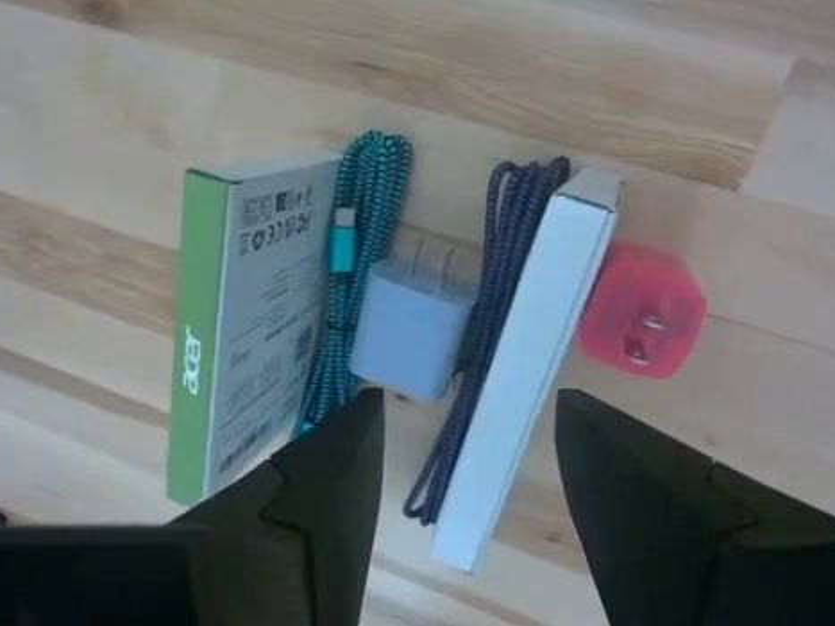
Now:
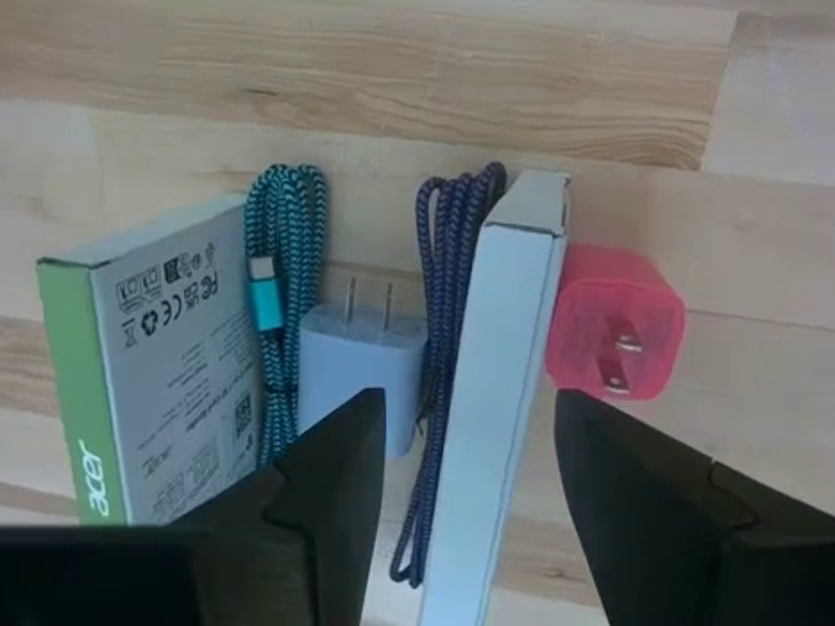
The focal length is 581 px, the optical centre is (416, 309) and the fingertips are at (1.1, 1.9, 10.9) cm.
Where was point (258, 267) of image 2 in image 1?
[341, 216]
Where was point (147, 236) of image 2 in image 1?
[265, 169]
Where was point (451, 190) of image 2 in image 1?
[521, 174]
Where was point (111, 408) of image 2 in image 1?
[219, 302]
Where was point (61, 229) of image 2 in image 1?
[175, 159]
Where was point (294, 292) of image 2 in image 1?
[369, 242]
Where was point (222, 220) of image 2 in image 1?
[322, 170]
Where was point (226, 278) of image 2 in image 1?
[315, 219]
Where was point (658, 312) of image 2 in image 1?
[684, 304]
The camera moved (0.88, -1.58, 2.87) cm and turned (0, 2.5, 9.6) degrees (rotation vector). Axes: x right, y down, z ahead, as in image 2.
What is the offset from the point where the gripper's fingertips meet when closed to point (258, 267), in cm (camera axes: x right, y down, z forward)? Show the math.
Match in image 1: (341, 216)
Lens distortion: small
With the camera's turn undone = (341, 216) rotated by (0, -2.5, -9.6) degrees = (301, 231)
Disparity in x = 301 - 258 = 43 px
Pixels from centre = 301 - 416 = -115 px
Depth = (focal length * move right - pixels from centre * move ahead) / disparity = (581 * 0.88 - (-115) * 2.87) / 43 = (511.28 - (-330.05)) / 43 = 841.33 / 43 = 19.6 cm
Right of the camera = (x - centre x) * depth / focal length = (258 - 416) * 19.6 / 581 = -5.3 cm
Down from the camera = (y - centre y) * depth / focal length = (267 - 309) * 19.6 / 581 = -1.4 cm
Offset = (right, down, depth) - fingertips = (-5.3, -1.4, 19.6) - (1.1, 1.9, 10.9) = (-6.4, -3.3, 8.7) cm
Is that point where the fingertips would close? no
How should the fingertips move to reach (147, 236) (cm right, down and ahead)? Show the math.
Match in image 1: (265, 169)
Lens distortion: small
With the camera's turn undone = (265, 169) rotated by (0, -2.5, -9.6) degrees = (216, 197)
Disparity in x = 216 - 147 = 69 px
Pixels from centre = 216 - 416 = -200 px
Depth = (focal length * move right - pixels from centre * move ahead) / disparity = (581 * 0.88 - (-200) * 2.87) / 69 = (511.28 - (-574)) / 69 = 1085.28 / 69 = 15.7 cm
Right of the camera = (x - centre x) * depth / focal length = (147 - 416) * 15.7 / 581 = -7.3 cm
Down from the camera = (y - centre y) * depth / focal length = (236 - 309) * 15.7 / 581 = -2.0 cm
Offset = (right, down, depth) - fingertips = (-7.3, -2.0, 15.7) - (1.1, 1.9, 10.9) = (-8.4, -3.9, 4.8) cm
Is that point where the fingertips would close? no
